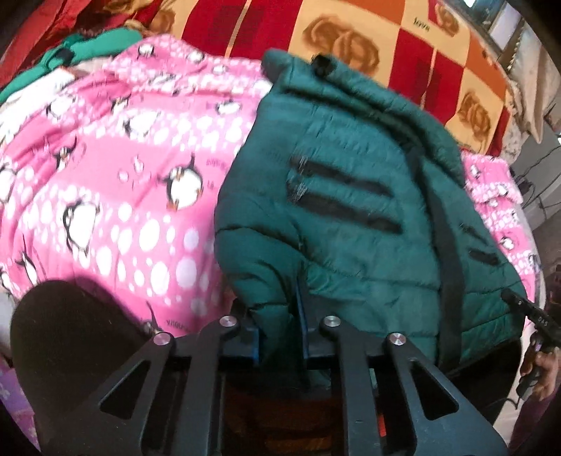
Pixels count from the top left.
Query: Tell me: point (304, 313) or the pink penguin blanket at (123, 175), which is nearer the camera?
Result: point (304, 313)
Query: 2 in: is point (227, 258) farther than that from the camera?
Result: yep
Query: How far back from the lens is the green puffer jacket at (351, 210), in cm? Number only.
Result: 17.3
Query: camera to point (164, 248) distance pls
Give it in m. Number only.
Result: 0.148
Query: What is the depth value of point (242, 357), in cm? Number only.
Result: 6.6
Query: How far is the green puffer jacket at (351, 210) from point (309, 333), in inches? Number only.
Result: 4.8
